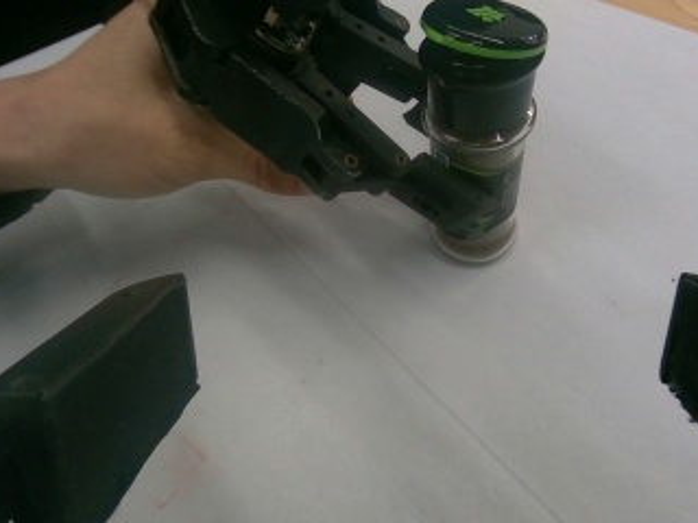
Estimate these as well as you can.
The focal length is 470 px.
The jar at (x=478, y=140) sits 16.3 cm from the camera.
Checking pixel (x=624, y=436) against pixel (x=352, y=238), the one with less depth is pixel (x=624, y=436).
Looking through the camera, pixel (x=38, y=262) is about 27.6 cm away.
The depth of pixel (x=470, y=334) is 20.5 cm.
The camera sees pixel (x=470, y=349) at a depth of 20.1 cm.
